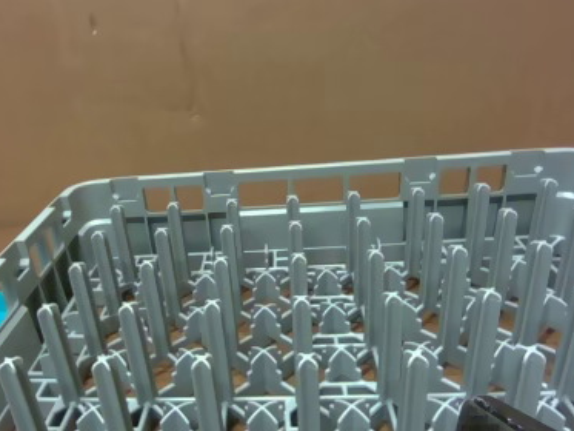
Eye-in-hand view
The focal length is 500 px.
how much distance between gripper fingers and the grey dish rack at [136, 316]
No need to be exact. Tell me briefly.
Roughly 23 centimetres.

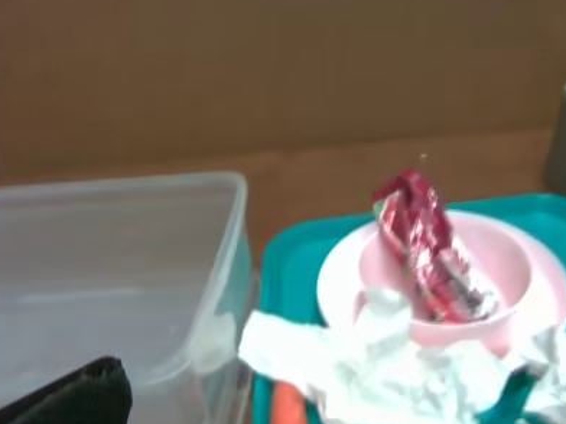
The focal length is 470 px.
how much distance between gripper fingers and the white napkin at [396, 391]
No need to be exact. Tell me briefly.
Roughly 17 centimetres.

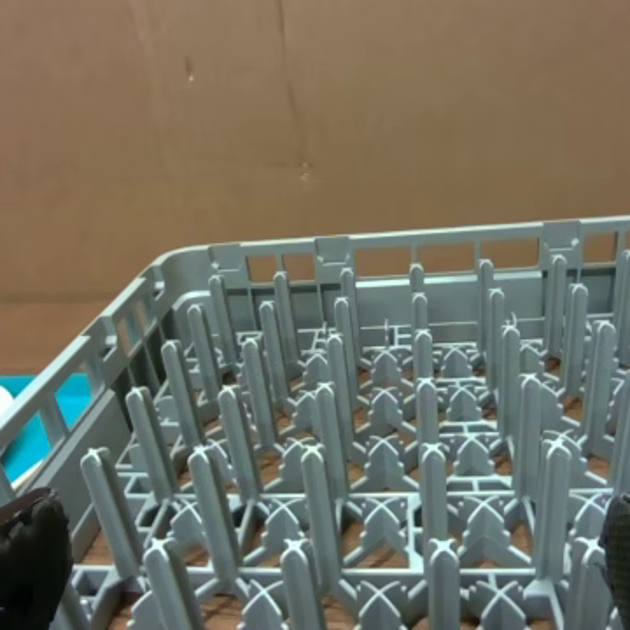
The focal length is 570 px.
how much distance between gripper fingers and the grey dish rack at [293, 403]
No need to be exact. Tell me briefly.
Roughly 33 centimetres.

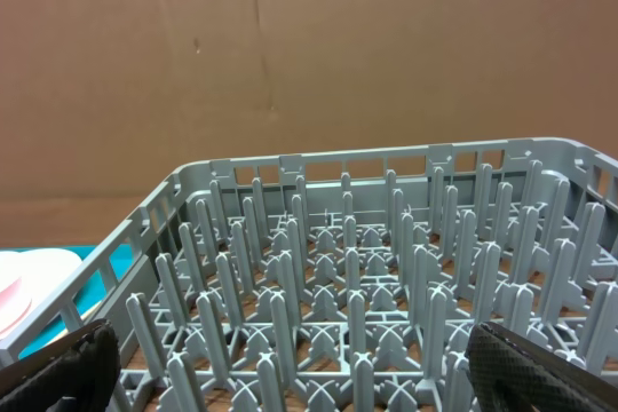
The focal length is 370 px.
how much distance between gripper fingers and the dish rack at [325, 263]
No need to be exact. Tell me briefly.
Roughly 29 centimetres.

